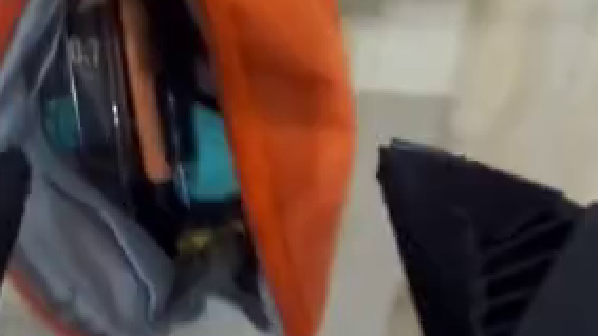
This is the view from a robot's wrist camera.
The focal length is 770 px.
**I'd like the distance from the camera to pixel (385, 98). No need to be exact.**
304 mm

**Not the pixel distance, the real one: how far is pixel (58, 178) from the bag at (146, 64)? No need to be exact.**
48 mm

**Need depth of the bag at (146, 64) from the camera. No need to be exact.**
255 mm

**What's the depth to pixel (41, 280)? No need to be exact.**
228 mm

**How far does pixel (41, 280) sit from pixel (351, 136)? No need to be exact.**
103 mm

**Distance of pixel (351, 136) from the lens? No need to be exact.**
239 mm

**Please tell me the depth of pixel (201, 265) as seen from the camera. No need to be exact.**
296 mm

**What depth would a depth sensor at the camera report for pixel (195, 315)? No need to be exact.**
285 mm

